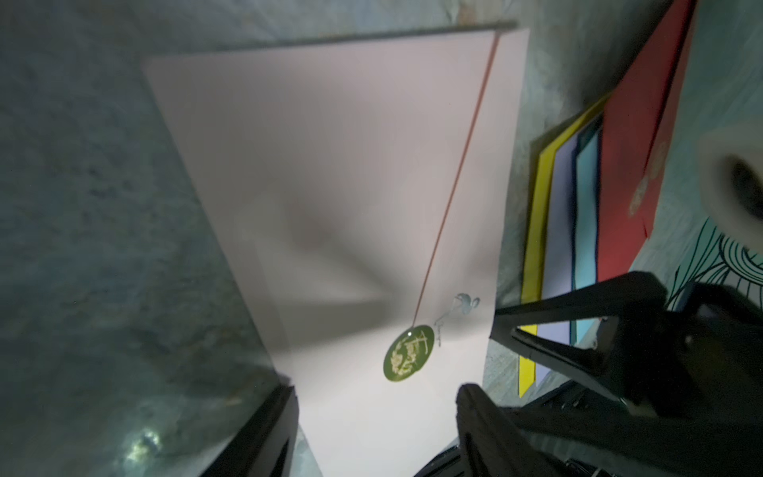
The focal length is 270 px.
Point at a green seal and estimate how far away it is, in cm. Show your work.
Location: (411, 348)
Edges: (389, 379), (428, 326)
Apparent size = √((428 - 389)² + (379 - 326)²) = 66 px
Actual size ≈ 3.0 cm
Depth = focal length · actual size / apparent size = 270 · 3.0 / 66 = 12.3 cm
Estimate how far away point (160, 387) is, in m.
0.07
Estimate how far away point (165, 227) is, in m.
0.06
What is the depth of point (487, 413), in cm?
7.5
